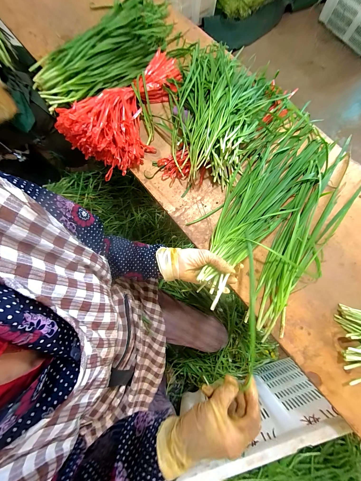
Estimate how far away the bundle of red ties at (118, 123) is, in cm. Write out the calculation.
Edge pixels: (58, 131), (177, 62)
Real span ≈ 33.7 cm
Apparent span = sqrt((177 - 58)^2 + (131 - 62)^2) = 138 px
Focal length ≈ 170 px
Distance = focal length * real span / apparent span = 170 * 33.7 / 138 = 41.5 cm
